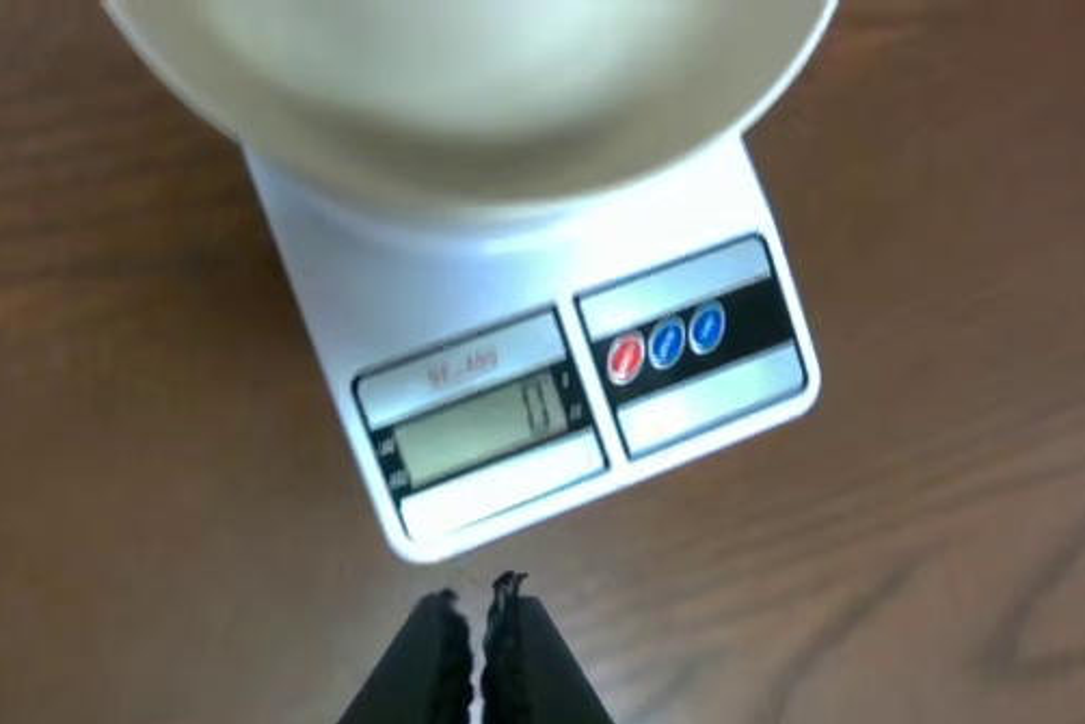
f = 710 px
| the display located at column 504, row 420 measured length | 5 cm |
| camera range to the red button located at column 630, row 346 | 22 cm |
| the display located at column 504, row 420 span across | 2 cm |
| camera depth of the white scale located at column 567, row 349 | 22 cm |
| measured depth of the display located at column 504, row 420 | 22 cm |
